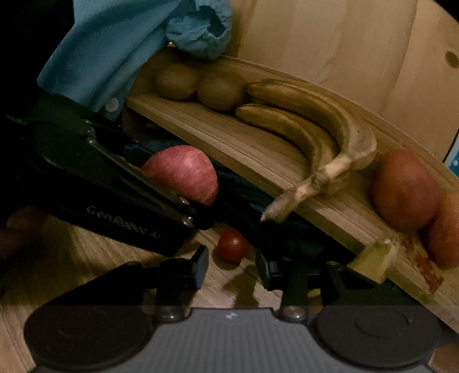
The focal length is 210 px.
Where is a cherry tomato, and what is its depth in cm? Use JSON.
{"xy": [233, 245], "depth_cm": 16.4}
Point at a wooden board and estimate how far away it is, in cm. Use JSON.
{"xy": [271, 163], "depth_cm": 17.3}
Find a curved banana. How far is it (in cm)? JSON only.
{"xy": [356, 139], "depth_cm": 13.5}
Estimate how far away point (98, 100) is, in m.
0.202
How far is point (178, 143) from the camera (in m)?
0.199
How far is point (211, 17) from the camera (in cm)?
18.9
